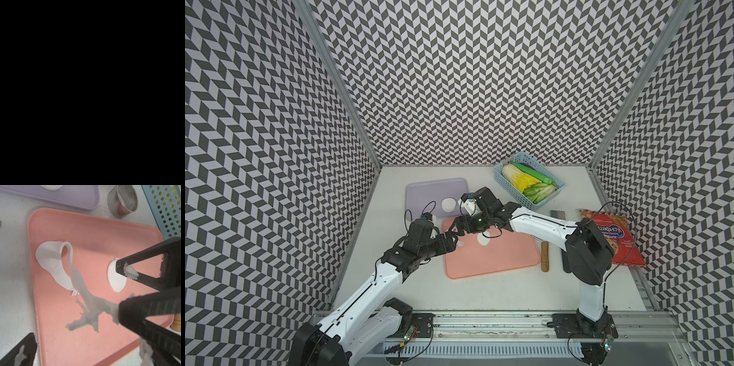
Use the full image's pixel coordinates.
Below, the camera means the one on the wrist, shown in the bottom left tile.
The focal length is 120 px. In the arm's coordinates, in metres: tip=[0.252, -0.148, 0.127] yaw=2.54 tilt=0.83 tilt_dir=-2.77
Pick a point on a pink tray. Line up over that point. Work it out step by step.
Pink tray: at (85, 236)
Spot straight below the gripper: (42, 310)
Error right in the image: about 0.082 m
Error up in the image: about 0.133 m
Image right, in the arm's axes = (cos(yaw), sin(yaw)) = (cos(2.54), sin(2.54)) = (-0.824, 0.566)
Image up, in the arm's axes = (-sin(yaw), cos(yaw)) = (-0.566, -0.824)
Move = error right * image right + error up * image up = 0.082 * (-0.824, 0.566) + 0.133 * (-0.566, -0.824) = (-0.143, -0.063) m
Target = tip + move = (0.252, -0.148) + (-0.143, -0.063) = (0.109, -0.211) m
Length of the move = sqrt((-0.143)^2 + (-0.063)^2) = 0.156 m
Already lined up (within 0.02 m)? 0.156 >= 0.02, so no
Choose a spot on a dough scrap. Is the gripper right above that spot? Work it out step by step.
Dough scrap: at (49, 262)
Spot straight below the gripper: (42, 310)
Error right in the image: about 0.007 m
Error up in the image: about 0.074 m
Image right, in the arm's axes = (cos(yaw), sin(yaw)) = (cos(2.54), sin(2.54)) = (-0.824, 0.566)
Image up, in the arm's axes = (-sin(yaw), cos(yaw)) = (-0.566, -0.824)
Move = error right * image right + error up * image up = 0.007 * (-0.824, 0.566) + 0.074 * (-0.566, -0.824) = (-0.048, -0.057) m
Target = tip + move = (0.252, -0.148) + (-0.048, -0.057) = (0.204, -0.205) m
Length of the move = sqrt((-0.048)^2 + (-0.057)^2) = 0.075 m
Lined up (within 0.02 m)? 0.075 >= 0.02, so no
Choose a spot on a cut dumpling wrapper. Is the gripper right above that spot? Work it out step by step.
Cut dumpling wrapper: at (115, 282)
Spot straight below the gripper: (42, 310)
Error right in the image: about 0.161 m
Error up in the image: about 0.045 m
Image right, in the arm's axes = (cos(yaw), sin(yaw)) = (cos(2.54), sin(2.54)) = (-0.824, 0.566)
Image up, in the arm's axes = (-sin(yaw), cos(yaw)) = (-0.566, -0.824)
Move = error right * image right + error up * image up = 0.161 * (-0.824, 0.566) + 0.045 * (-0.566, -0.824) = (-0.158, 0.054) m
Target = tip + move = (0.252, -0.148) + (-0.158, 0.054) = (0.094, -0.094) m
Length of the move = sqrt((-0.158)^2 + 0.054^2) = 0.167 m
Lined up (within 0.02 m)? 0.167 >= 0.02, so no
